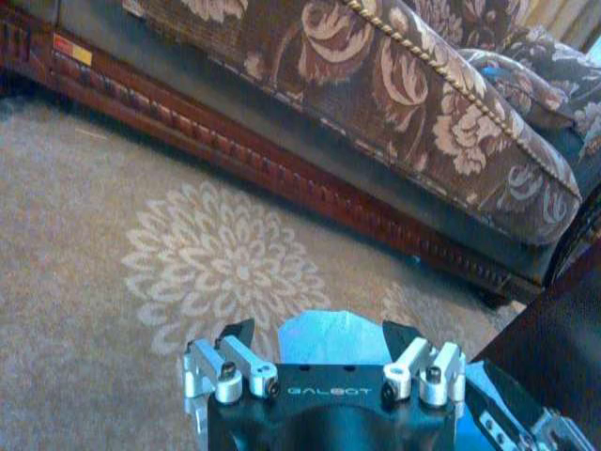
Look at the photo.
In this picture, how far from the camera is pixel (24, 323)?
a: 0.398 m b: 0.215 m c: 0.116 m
a: 0.398 m
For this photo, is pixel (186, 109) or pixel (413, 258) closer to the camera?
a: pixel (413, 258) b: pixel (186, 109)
b: pixel (186, 109)
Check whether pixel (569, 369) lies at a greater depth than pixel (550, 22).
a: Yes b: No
b: No
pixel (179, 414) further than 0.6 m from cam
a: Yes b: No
b: No
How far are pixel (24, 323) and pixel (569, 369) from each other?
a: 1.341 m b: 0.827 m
b: 0.827 m
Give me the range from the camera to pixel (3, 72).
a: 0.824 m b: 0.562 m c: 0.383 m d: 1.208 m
b: 0.562 m
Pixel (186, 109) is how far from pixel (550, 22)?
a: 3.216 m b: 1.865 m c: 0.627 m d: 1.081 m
a: 3.216 m
